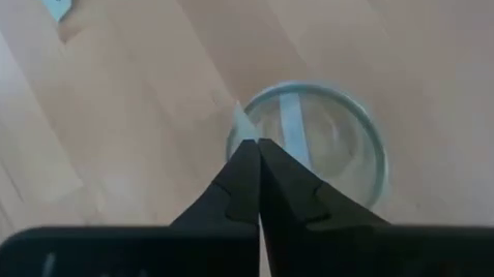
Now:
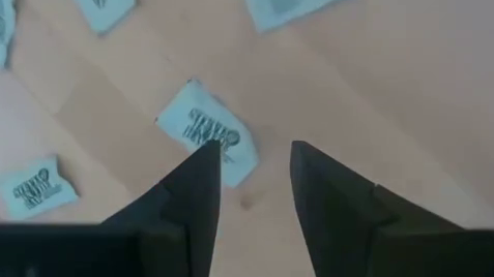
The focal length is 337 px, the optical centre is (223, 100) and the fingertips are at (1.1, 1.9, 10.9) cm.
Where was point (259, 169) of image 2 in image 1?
[74, 11]
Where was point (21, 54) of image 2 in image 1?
out of view
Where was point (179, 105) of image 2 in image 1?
out of view
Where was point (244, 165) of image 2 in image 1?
[64, 4]
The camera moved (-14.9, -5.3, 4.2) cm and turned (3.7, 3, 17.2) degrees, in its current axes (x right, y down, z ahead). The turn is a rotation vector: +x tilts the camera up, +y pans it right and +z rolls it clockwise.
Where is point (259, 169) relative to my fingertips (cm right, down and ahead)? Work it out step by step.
Match in image 1: (74, 11)
Lens distortion: small
Corrected for the turn = (74, 11) rotated by (-3.7, -3, -17.2) degrees = (37, 83)
Shift in x = 37 − 259 = -222 px
Pixels from centre = 37 − 223 = -186 px
Depth = (focal length × move right − pixels from centre × move ahead) / shift = (337 × (-14.9) − (-186) × 4.2) / (-222) = (-5021.3 − (-781.2)) / (-222) = -4240.1 / (-222) = 19.1 cm
Right of the camera = (x − centre x) × depth / focal length = (259 − 223) × 19.1 / 337 = 2.0 cm
Down from the camera = (y − centre y) × depth / focal length = (169 − 100) × 19.1 / 337 = 3.9 cm
Offset = (right, down, depth) − fingertips = (2.0, 3.9, 19.1) − (1.1, 1.9, 10.9) = (0.9, 2.0, 8.2) cm
Would closing now pinch that exact spot? no
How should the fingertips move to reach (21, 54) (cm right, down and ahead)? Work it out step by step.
Match in image 1: out of view, so can't triangulate
Estimated depth ≈ 21.4 cm
Right of the camera ≈ -13.0 cm
Down from the camera ≈ -3.0 cm
Offset = (right, down, depth) − fingertips = (-13.0, -3.0, 21.4) − (1.1, 1.9, 10.9) = (-14.1, -4.9, 10.5) cm
Would closing now pinch that exact spot? no
